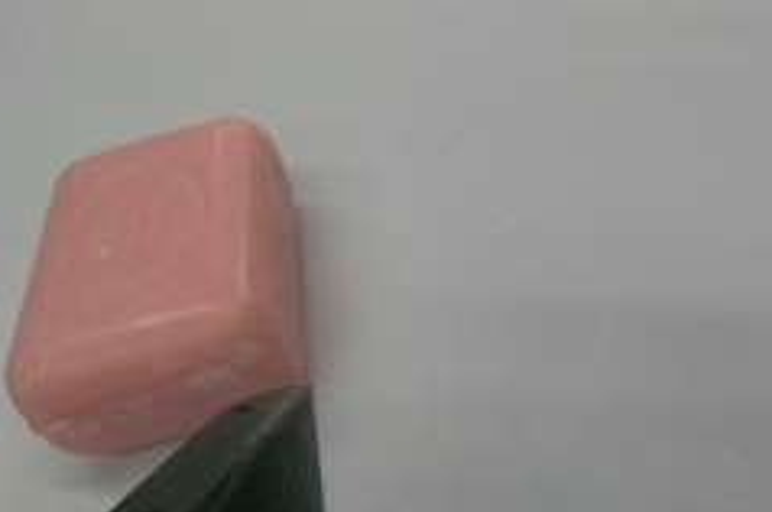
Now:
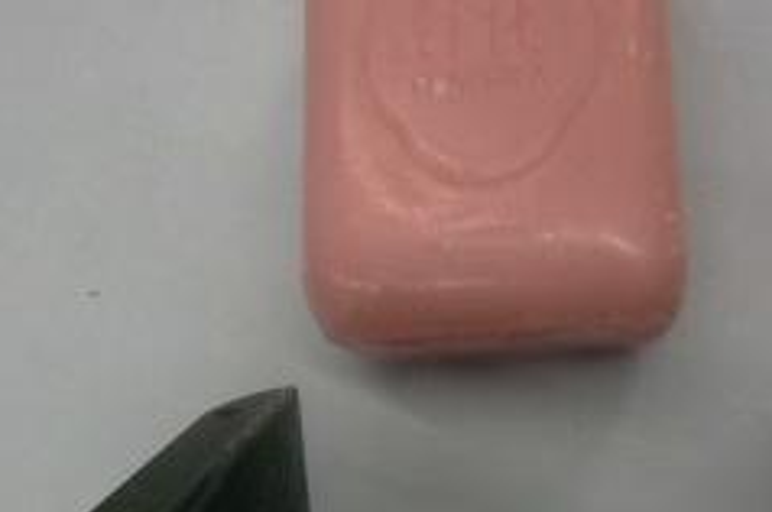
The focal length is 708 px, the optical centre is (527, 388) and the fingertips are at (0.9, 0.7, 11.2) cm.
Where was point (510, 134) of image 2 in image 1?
[144, 267]
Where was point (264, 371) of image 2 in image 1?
[12, 499]
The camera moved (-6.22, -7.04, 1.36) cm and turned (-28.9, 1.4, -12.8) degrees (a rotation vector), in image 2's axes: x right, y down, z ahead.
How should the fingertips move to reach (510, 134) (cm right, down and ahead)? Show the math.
Same point in image 1: (144, 267)
Lens distortion: small
Corrected for the turn = (144, 267) rotated by (28.9, -1.4, 12.8) degrees = (95, -308)
Shift in y = -308 − 134 = -442 px
Pixels from centre = -308 − 388 = -696 px
Depth = (focal length × move down − pixels from centre × move ahead) / shift = (708 × (-7.04) − (-696) × 1.36) / (-442) = (-4984.32 − (-946.56)) / (-442) = -4037.76 / (-442) = 9.1 cm
Right of the camera = (x − centre x) × depth / focal length = (510 − 527) × 9.1 / 708 = -0.2 cm
Down from the camera = (y − centre y) × depth / focal length = (134 − 388) × 9.1 / 708 = -3.3 cm
Offset = (right, down, depth) − fingertips = (-0.2, -3.3, 9.1) − (0.9, 0.7, 11.2) = (-1.1, -4.0, -2.1) cm
Between the fingers? no
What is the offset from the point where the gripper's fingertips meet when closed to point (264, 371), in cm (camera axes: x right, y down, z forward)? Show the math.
Same point in image 1: (12, 499)
Lens distortion: small
Corrected for the turn = (12, 499) rotated by (28.9, -1.4, 12.8) degrees = (-37, -7)
Shift in y = -7 − 371 = -378 px
Pixels from centre = -7 − 388 = -395 px
Depth = (focal length × move down − pixels from centre × move ahead) / shift = (708 × (-7.04) − (-395) × 1.36) / (-378) = (-4984.32 − (-537.2)) / (-378) = -4447.12 / (-378) = 11.8 cm
Right of the camera = (x − centre x) × depth / focal length = (264 − 527) × 11.8 / 708 = -4.4 cm
Down from the camera = (y − centre y) × depth / focal length = (371 − 388) × 11.8 / 708 = -0.3 cm
Offset = (right, down, depth) − fingertips = (-4.4, -0.3, 11.8) − (0.9, 0.7, 11.2) = (-5.3, -1.0, 0.6) cm
Between the fingers? no
